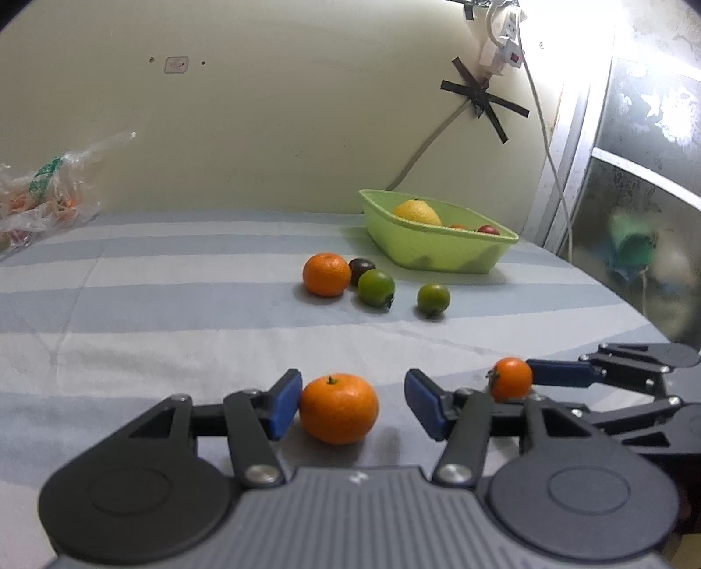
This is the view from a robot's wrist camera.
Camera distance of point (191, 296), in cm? 23.0
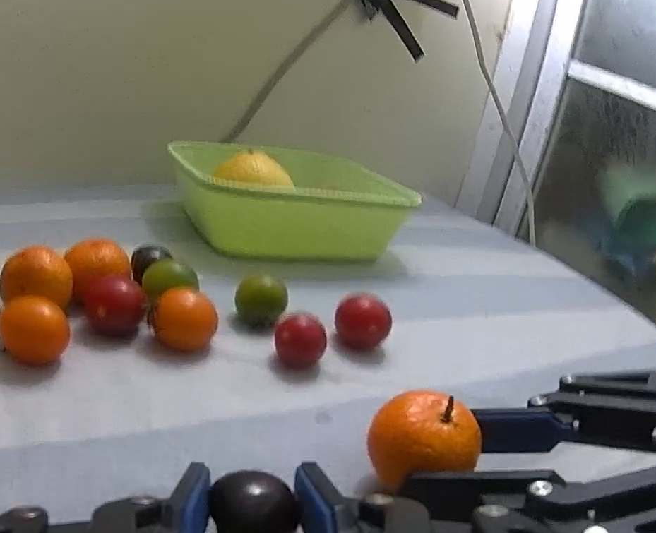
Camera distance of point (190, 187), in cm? 35.4
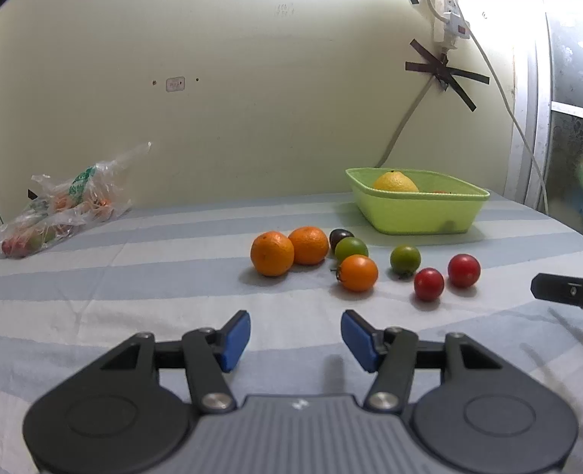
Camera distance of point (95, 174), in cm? 40.1
